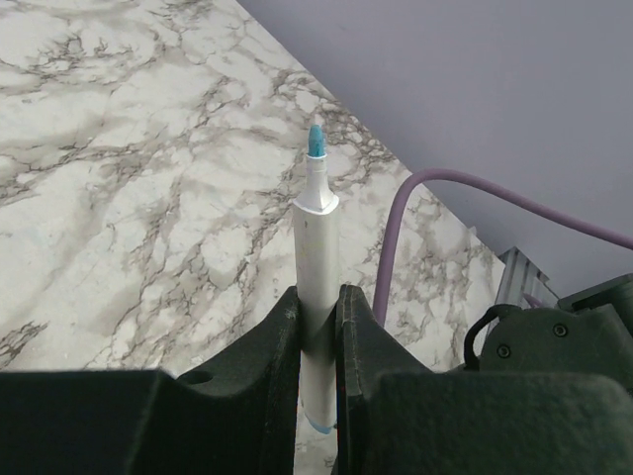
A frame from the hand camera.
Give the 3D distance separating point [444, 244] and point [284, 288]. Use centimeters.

around 31.4 cm

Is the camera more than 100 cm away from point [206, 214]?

no

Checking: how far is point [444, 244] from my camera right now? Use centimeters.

around 66.5 cm

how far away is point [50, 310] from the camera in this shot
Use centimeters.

around 33.9 cm

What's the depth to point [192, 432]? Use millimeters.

around 44 mm

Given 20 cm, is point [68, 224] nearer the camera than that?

no

